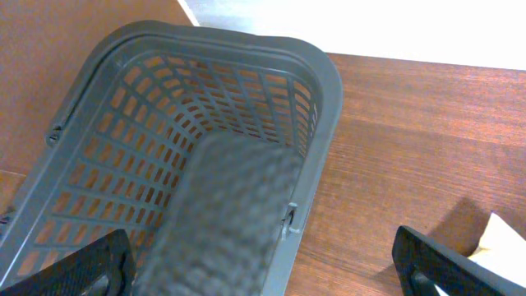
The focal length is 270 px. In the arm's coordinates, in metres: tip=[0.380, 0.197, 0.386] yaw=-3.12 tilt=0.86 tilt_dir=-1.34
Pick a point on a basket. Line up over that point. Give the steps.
Basket: at (200, 106)
Going straight down, the gripper lands at: (297, 248)
Offset right in the image ~ -0.176 m
Offset up in the image ~ 0.234 m
Image right, in the arm's axes = (cos(yaw), sin(yaw)) = (cos(-3.12), sin(-3.12)) = (-1.000, -0.022)
Image up, in the arm's axes = (-sin(yaw), cos(yaw)) = (0.022, -1.000)
Move = offset right * image right + offset up * image up = -0.176 * (-1.000, -0.022) + 0.234 * (0.022, -1.000) = (0.181, -0.230) m
Target = tip + move = (0.380, 0.197) + (0.181, -0.230) = (0.561, -0.033) m
Distance to move = sqrt(0.181**2 + (-0.230)**2) = 0.293 m
Already lined up (within 0.02 m)? 0.293 >= 0.02, so no
